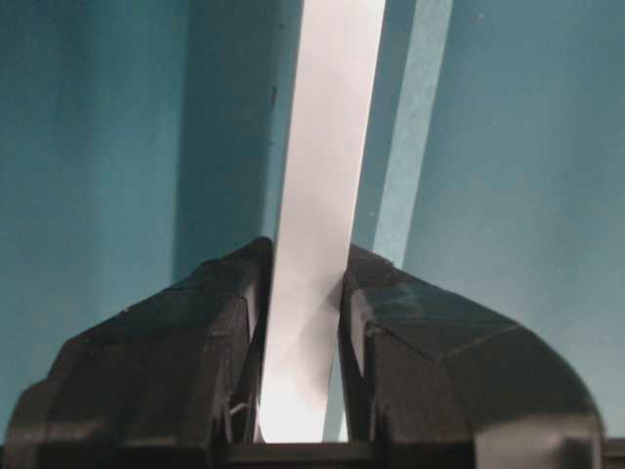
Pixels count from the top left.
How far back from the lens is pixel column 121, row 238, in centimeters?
21.9

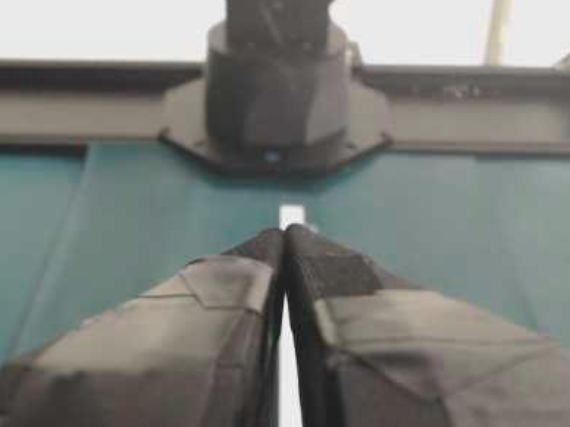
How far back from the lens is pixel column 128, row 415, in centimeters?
8.9

